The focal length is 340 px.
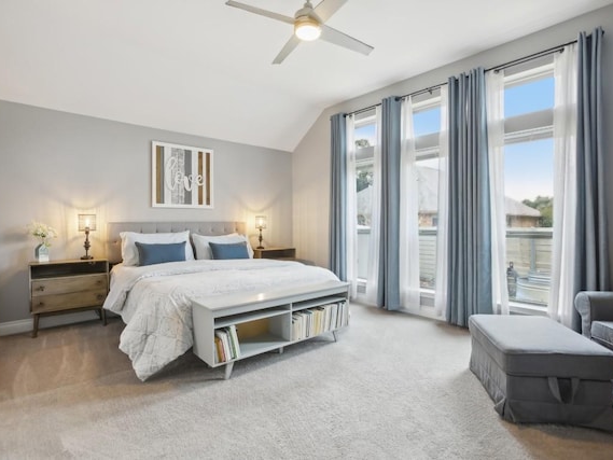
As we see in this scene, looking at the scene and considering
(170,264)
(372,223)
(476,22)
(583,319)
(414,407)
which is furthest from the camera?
(372,223)

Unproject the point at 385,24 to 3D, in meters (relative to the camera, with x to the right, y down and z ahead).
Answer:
(0.75, -1.96, 3.23)

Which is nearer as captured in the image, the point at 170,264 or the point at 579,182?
the point at 579,182

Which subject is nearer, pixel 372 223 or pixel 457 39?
pixel 457 39

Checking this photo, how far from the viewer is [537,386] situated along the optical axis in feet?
6.50

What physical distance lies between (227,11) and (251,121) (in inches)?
92.8

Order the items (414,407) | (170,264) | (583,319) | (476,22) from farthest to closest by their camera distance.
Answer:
(170,264)
(476,22)
(583,319)
(414,407)

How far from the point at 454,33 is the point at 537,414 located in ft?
11.0

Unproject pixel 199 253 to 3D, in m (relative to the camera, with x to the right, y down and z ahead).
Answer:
(-1.45, 0.32, 4.71)

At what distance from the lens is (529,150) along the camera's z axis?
3.53 metres

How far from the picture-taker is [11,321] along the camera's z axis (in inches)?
150

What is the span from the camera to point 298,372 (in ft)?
8.96

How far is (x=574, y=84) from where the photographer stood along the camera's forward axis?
3039 mm

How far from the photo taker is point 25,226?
155 inches

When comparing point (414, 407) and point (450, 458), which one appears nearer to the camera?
point (450, 458)

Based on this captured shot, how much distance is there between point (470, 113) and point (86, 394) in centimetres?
432

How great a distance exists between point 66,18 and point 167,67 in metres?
1.05

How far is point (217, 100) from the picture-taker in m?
4.83

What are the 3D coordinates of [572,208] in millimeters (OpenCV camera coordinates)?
(2428, -197, 3047)

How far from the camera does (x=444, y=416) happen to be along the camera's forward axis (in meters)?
2.09

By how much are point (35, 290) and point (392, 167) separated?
14.2 feet

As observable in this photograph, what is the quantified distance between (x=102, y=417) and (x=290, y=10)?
3408mm

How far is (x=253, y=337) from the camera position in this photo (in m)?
3.11
